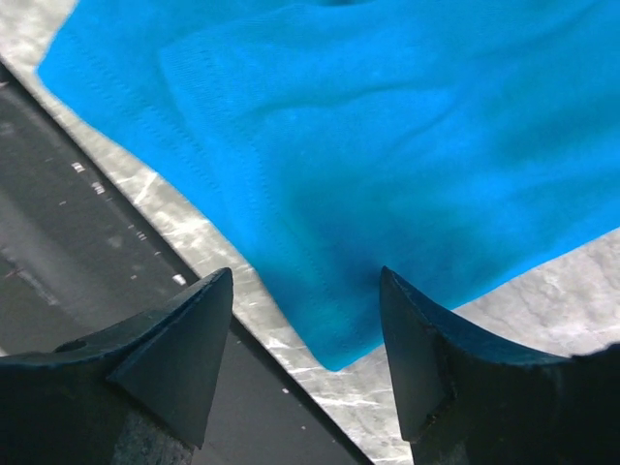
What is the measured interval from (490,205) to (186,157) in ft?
0.386

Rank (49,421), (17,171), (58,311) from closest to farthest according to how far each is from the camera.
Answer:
1. (49,421)
2. (17,171)
3. (58,311)

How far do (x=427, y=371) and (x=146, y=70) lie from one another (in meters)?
0.135

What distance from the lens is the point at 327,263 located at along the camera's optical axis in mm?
160

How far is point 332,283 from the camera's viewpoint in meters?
0.163

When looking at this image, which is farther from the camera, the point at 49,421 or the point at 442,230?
the point at 442,230

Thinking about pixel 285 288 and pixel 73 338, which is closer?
pixel 285 288

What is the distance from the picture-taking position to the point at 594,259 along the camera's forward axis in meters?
0.149

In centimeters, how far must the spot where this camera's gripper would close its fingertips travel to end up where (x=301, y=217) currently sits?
2.4

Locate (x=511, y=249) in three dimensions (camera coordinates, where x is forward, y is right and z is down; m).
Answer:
(0.148, 0.075, 0.007)

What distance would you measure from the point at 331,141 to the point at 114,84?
0.083 meters

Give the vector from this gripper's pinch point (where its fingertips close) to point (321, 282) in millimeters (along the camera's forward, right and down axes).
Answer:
(15, 7, 4)

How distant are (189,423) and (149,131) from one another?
104mm

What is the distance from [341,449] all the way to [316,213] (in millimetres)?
139

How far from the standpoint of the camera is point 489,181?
0.458ft

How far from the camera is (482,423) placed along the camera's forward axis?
0.058m

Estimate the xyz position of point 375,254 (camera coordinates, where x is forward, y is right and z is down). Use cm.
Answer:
(15.6, 2.4, 1.0)

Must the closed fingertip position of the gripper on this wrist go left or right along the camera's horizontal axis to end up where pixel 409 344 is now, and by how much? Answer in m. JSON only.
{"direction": "right", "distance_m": 0.028}

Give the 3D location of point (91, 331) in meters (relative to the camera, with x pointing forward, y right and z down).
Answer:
(0.189, -0.113, 0.051)

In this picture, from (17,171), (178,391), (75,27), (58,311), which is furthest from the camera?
(58,311)

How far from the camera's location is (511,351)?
7.1cm

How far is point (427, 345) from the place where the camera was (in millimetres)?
79

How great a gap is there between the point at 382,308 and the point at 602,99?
101 mm

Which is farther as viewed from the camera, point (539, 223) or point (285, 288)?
point (285, 288)

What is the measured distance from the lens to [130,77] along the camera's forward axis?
0.138 meters

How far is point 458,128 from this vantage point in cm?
13.4

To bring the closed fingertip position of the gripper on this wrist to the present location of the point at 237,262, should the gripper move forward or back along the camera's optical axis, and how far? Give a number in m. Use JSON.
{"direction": "forward", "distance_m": 0.020}
